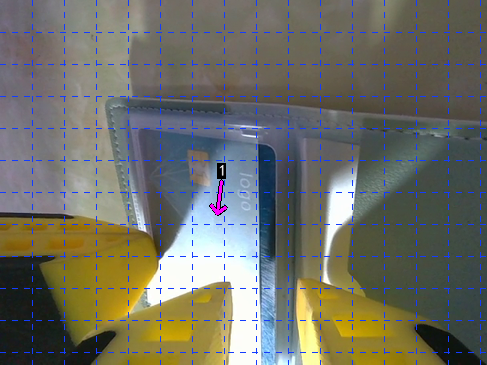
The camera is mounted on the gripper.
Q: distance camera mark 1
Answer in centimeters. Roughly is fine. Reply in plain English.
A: From the lens, mark 1 is about 10 cm away.
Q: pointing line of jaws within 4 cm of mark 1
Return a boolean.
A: true
